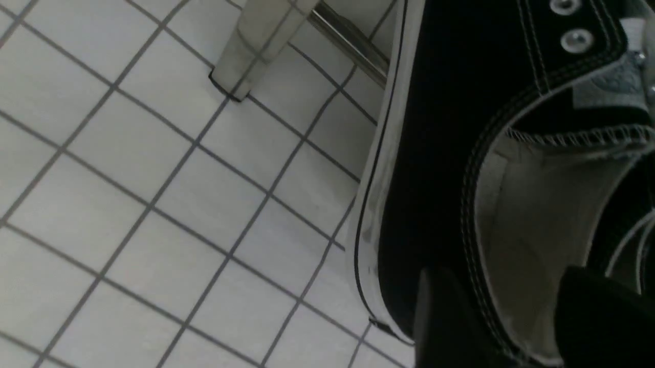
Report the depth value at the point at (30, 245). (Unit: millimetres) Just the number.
214
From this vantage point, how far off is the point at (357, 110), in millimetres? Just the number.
294
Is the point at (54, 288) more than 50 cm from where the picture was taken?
No.
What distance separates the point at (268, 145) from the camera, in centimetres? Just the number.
26.9
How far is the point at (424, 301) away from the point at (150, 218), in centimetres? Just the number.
17.6
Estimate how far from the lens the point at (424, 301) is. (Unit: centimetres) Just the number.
10.4
